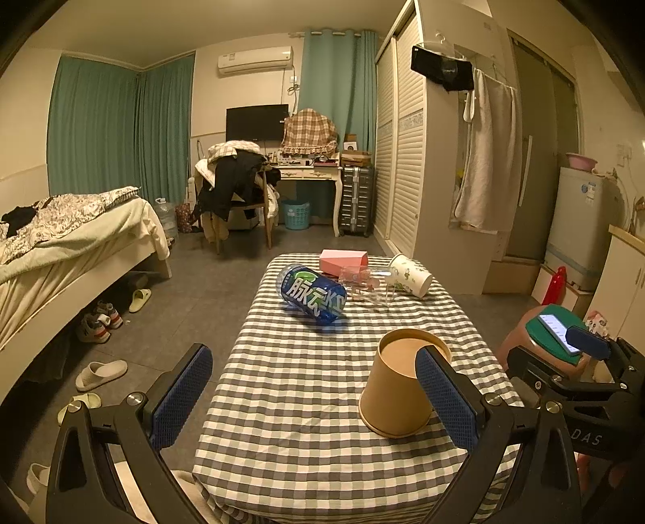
Determine whether the spot at [328, 162] is located at a distance greater than 3 ft from the camera. Answer yes or no.
yes
Determine whether the spot at [406, 130] is located at a distance greater than 4 ft from the camera. Answer yes or no.
yes
Determine whether the spot at [311, 134] is located at a distance greater than 15 ft from the camera. Answer yes or no.
no
Determine whether the spot at [447, 193] is located at a distance greater than 6 ft from the camera. Answer yes or no.
no
Determine whether the spot at [320, 169] is located at a distance greater than 15 ft from the camera. Answer yes or no.
no
